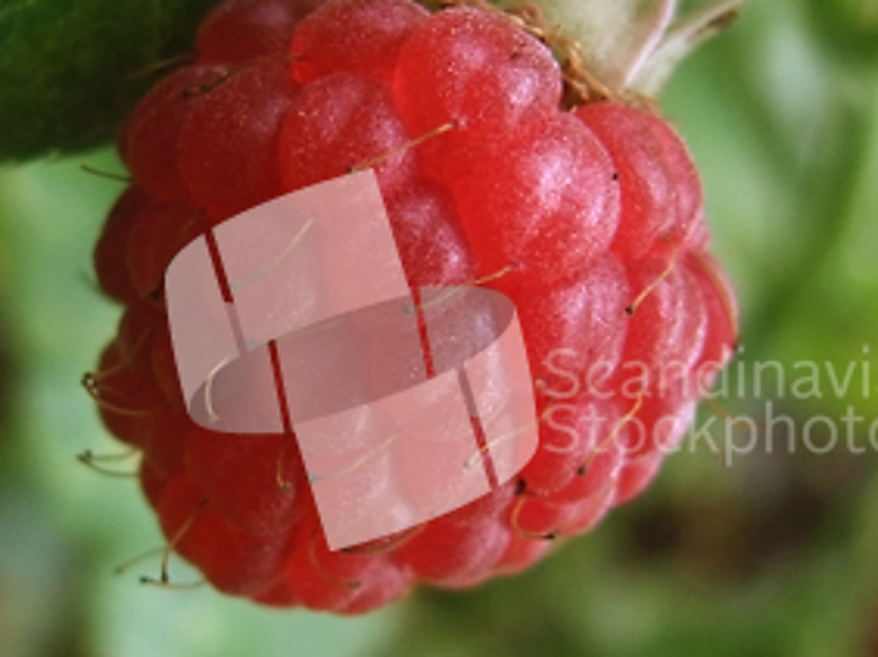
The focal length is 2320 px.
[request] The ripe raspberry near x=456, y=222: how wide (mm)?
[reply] 20
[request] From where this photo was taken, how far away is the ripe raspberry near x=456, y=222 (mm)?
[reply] 74
